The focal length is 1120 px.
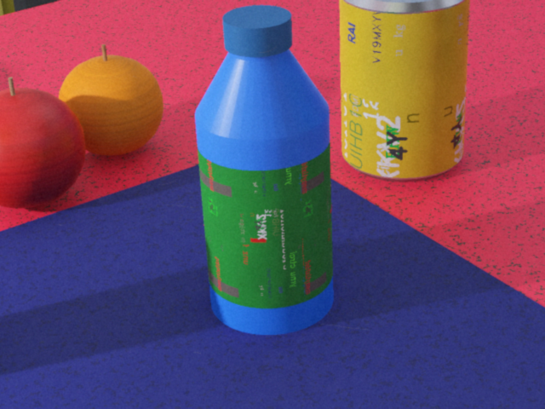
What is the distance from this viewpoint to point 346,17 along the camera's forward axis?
629 mm

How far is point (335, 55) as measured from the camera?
0.838 metres

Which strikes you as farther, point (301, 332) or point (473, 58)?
point (473, 58)

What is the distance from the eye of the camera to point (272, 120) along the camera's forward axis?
48.0 cm

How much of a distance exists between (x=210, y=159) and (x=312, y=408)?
0.117m

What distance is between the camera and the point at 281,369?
19.91 inches

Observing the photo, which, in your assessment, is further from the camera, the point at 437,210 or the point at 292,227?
the point at 437,210

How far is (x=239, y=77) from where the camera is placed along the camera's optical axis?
48.3 cm

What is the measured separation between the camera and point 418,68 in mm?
619

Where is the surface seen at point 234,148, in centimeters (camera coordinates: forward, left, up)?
(48.4, 1.6, 2.4)

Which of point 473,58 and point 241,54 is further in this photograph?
point 473,58

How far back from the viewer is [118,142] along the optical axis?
681mm

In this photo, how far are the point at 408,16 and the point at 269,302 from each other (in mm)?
186

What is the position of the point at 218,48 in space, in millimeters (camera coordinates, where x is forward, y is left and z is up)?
(863, 42, 120)

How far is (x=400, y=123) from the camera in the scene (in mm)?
636

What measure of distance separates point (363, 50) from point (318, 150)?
0.479 feet

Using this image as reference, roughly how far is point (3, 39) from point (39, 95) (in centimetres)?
29.2

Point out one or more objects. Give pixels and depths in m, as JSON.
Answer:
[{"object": "bottle", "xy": [266, 180], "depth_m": 0.489}]
